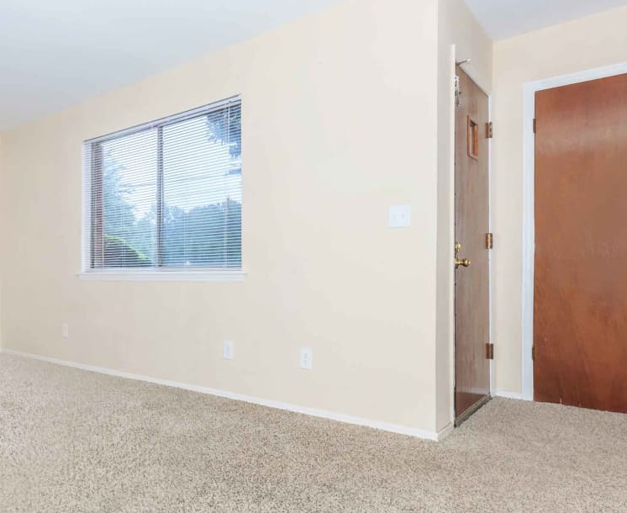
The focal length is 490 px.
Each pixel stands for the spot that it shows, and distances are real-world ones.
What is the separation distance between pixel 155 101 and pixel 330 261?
6.46 feet

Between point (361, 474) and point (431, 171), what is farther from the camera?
point (431, 171)

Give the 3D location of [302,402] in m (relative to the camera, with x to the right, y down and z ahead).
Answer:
(-0.07, 0.86, 2.87)

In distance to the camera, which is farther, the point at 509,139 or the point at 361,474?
the point at 509,139

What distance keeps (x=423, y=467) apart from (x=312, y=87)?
6.82 ft

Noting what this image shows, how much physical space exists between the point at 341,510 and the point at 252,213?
1938 mm

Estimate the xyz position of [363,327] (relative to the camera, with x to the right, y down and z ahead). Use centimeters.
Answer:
(26, 39, 269)

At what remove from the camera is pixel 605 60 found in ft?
10.3

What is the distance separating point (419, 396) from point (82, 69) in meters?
3.19

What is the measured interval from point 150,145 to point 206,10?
4.17 ft

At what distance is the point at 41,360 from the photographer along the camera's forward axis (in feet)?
14.3

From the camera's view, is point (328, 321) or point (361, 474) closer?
point (361, 474)

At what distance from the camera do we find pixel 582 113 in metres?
3.17

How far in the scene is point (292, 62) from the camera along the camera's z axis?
3.01 m

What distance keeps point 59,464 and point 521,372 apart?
9.03ft

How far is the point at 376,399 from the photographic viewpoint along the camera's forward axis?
2.62m

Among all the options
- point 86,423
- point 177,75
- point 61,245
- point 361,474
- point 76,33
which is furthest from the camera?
point 61,245

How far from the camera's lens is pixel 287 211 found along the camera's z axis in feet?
9.81

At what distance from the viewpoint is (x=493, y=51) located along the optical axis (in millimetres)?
3473

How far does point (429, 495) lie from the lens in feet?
5.93

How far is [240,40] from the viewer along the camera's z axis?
127 inches

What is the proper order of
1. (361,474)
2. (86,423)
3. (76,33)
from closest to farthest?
(361,474) → (86,423) → (76,33)

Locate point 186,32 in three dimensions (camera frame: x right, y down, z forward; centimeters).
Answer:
(-80, -138, 308)
